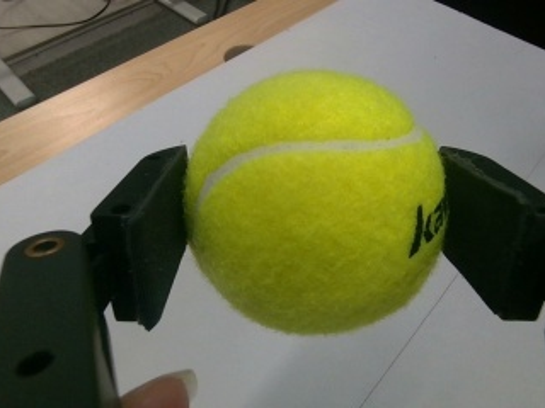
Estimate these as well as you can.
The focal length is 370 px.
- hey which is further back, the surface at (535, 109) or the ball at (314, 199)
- The surface at (535, 109).
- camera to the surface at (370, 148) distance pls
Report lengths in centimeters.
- 6.2 centimeters.
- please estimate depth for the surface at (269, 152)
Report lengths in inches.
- 2.5 inches.
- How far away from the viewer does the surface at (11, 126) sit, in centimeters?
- 36.6 centimeters.
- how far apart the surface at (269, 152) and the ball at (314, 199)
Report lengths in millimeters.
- 11 millimeters.
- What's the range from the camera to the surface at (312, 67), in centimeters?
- 39.6 centimeters.
